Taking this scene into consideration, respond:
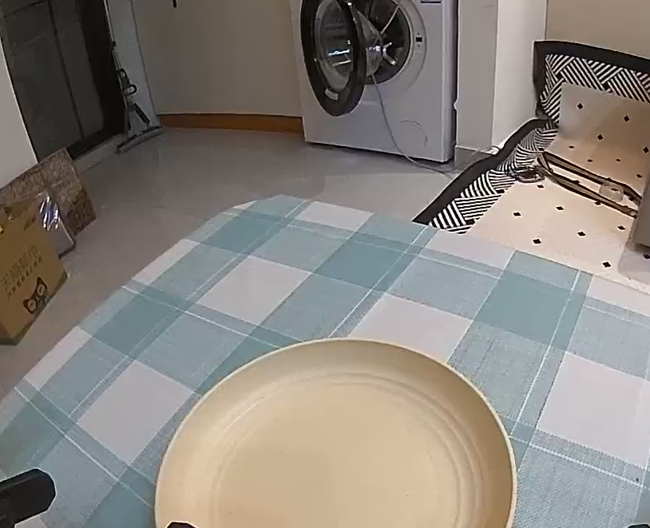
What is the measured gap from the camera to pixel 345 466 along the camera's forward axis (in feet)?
0.867

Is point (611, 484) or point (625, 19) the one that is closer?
point (611, 484)

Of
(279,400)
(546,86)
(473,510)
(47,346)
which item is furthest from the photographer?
(546,86)

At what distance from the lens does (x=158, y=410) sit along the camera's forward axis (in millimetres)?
328

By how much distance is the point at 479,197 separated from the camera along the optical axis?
143.5 cm

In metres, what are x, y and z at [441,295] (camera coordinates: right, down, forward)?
(0.093, 0.024, 0.382)

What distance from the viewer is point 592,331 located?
0.326m

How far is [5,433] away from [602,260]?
1.276m

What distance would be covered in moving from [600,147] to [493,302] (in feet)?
5.665

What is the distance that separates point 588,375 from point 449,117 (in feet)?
4.613

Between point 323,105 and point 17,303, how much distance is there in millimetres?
1151

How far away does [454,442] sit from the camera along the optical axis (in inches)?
10.12

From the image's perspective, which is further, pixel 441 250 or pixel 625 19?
pixel 625 19

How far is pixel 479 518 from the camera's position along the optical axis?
0.213 m

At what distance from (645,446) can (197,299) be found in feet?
1.224

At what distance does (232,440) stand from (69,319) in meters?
1.205

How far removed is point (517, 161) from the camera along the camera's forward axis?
1.590m

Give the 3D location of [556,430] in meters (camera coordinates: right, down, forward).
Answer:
(0.141, 0.097, 0.261)

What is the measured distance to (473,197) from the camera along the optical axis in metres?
1.438

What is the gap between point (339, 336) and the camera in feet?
1.180

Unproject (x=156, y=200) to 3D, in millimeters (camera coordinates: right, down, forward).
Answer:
(-654, -270, 1821)

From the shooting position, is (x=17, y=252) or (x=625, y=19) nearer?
(x=17, y=252)

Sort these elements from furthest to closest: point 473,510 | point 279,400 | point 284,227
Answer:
point 284,227 → point 279,400 → point 473,510
